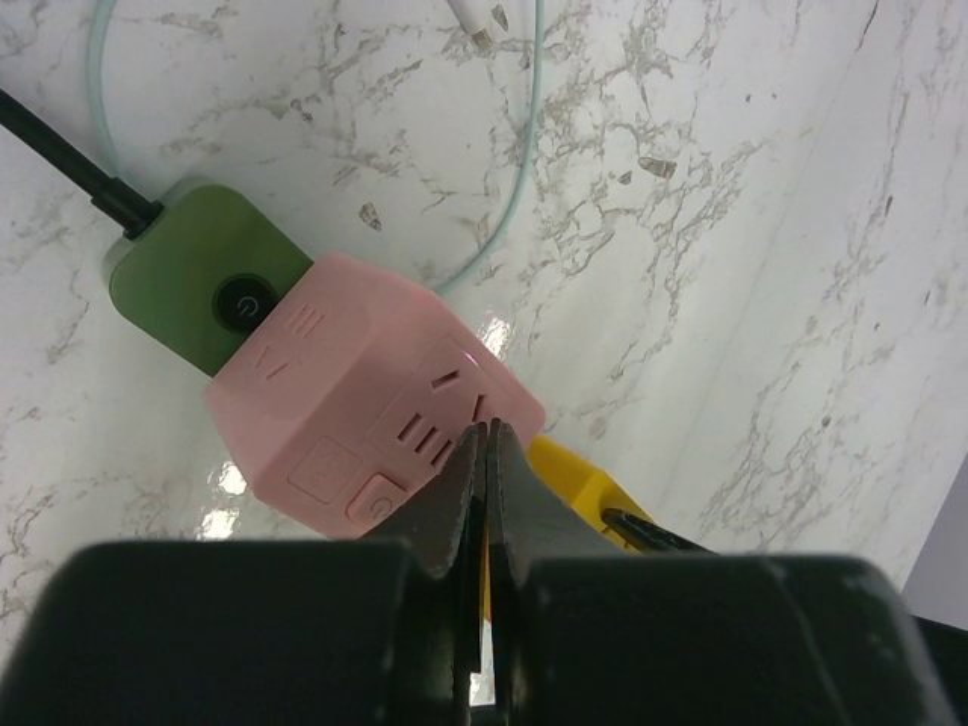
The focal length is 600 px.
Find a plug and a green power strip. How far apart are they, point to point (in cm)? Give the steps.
Plug: at (344, 401), depth ≈ 13.3 cm
Green power strip: at (214, 265), depth ≈ 16.6 cm
Offset across the image ≈ 5.8 cm
Depth offset = 16.6 - 13.3 = 3.3 cm
Straight-line distance = √(offset across the image² + depth offset²) = √(5.8² + 3.3²) = 6.7 cm
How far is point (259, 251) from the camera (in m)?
0.17
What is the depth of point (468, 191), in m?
0.23
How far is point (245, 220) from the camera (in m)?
0.17
